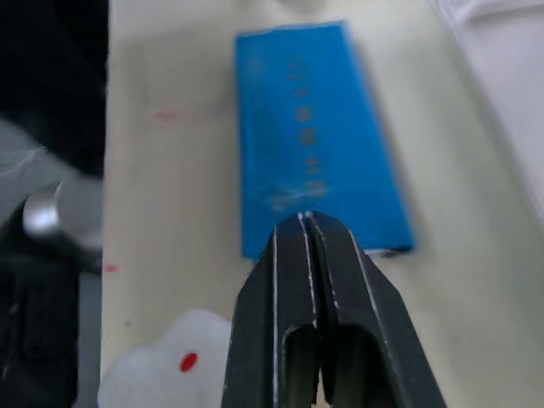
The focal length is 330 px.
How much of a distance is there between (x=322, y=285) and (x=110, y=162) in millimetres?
208

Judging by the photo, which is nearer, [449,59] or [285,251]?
[285,251]

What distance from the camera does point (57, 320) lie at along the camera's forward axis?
320 mm

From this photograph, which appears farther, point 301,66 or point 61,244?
point 61,244

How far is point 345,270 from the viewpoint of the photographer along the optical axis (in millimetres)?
65

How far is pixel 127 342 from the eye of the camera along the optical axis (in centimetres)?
17.2

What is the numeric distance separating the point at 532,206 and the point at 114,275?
0.783 ft

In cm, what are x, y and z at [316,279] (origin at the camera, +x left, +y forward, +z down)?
(-0.9, 6.6, 1.5)

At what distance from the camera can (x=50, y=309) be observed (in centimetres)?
32.3

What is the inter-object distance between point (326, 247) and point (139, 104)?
227mm

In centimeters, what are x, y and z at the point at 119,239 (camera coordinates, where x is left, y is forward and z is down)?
(9.2, 20.2, 2.3)

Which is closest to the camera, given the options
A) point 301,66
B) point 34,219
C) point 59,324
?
point 301,66

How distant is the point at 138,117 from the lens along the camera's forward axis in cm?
24.5

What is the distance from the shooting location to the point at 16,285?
32.2 cm

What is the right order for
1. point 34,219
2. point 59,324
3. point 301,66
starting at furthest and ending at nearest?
point 34,219, point 59,324, point 301,66

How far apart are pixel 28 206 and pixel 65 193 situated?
0.148 feet

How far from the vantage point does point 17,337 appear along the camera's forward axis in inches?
11.47

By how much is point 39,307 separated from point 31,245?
9.0 cm

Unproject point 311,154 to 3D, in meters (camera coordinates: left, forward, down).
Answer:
(-0.021, 0.173, -0.024)

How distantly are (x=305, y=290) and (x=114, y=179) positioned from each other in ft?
0.65

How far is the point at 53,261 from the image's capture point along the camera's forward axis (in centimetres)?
36.7

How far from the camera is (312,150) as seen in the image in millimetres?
174

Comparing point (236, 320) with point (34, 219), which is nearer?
point (236, 320)
